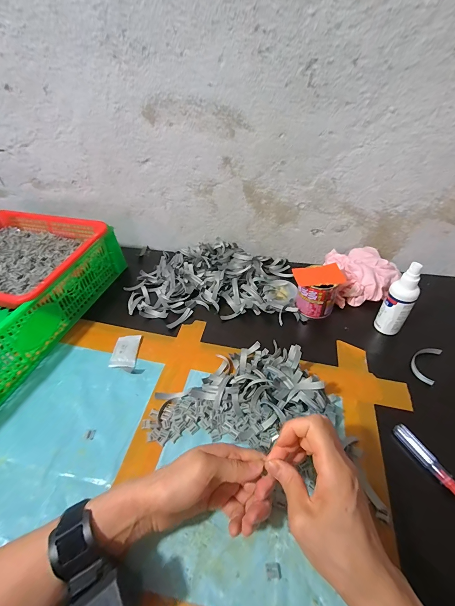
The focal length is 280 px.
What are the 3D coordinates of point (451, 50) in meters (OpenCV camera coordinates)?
(0.290, -0.327, 0.364)

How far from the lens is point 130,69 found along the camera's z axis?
1.498ft

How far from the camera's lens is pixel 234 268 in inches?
22.34

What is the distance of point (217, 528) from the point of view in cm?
29.3

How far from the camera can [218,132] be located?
488mm

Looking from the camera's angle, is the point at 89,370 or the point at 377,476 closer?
the point at 377,476

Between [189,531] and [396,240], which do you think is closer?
[189,531]

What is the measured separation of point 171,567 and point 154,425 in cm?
14.2

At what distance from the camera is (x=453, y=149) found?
430 mm

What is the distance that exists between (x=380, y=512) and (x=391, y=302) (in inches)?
10.69

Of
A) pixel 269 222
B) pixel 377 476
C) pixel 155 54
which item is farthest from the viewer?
pixel 269 222

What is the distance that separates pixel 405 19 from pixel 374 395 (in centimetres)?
48.7

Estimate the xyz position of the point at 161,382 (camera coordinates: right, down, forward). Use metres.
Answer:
(-0.098, 0.119, 0.419)

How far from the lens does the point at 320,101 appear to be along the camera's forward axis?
430mm

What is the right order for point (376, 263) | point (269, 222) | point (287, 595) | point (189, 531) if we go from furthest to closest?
point (269, 222) > point (376, 263) > point (189, 531) > point (287, 595)

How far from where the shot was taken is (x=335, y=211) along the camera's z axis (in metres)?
0.54

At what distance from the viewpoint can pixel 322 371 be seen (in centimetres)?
42.4

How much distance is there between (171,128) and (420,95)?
1.274 ft

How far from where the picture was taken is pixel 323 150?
473 millimetres

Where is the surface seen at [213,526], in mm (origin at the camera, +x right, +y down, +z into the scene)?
(-14, 234, 295)

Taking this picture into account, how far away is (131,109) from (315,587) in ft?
2.28

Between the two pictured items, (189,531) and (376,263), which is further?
(376,263)

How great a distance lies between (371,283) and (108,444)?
476mm
